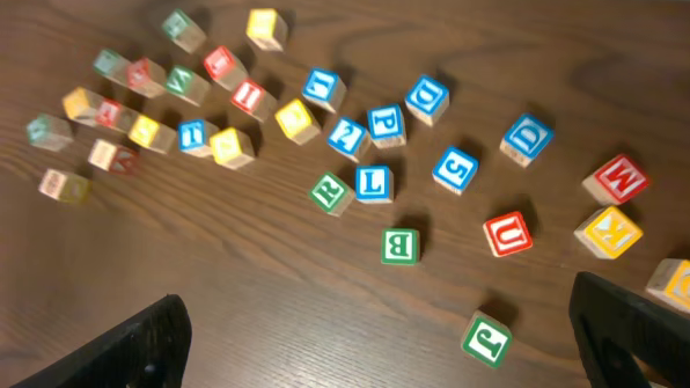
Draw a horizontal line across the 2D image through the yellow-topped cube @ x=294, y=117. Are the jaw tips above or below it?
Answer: Below.
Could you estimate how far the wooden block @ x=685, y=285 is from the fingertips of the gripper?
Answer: 0.296 meters.
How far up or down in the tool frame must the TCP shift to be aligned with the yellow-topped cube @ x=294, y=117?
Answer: Down 0.029 meters.
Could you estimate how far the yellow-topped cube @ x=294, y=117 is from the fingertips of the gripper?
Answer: 0.301 meters.
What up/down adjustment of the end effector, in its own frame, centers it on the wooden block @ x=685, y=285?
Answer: Down 0.113 meters.
